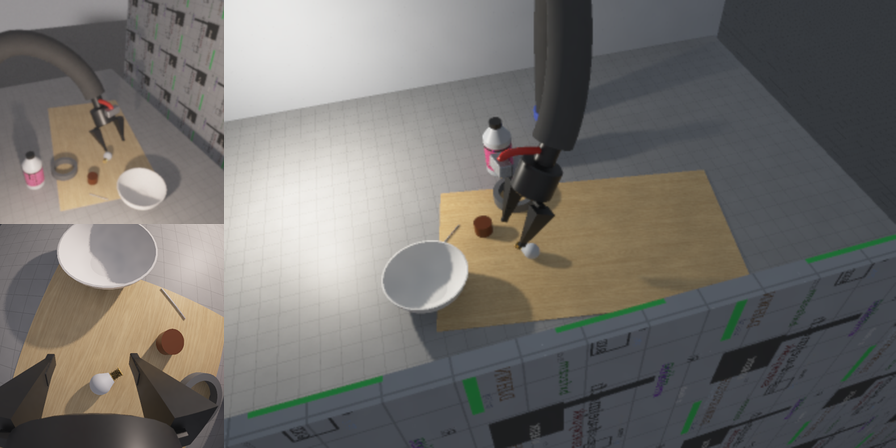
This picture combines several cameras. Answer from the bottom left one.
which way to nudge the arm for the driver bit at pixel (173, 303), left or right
Hmm, right.
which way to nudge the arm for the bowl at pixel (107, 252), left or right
Hmm, right.
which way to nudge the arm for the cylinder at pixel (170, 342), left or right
Hmm, right.
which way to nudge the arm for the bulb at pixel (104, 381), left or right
Hmm, right.
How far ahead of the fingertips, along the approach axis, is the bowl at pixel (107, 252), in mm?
Close to 182 mm.
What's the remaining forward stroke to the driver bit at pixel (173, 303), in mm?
Estimated 117 mm.
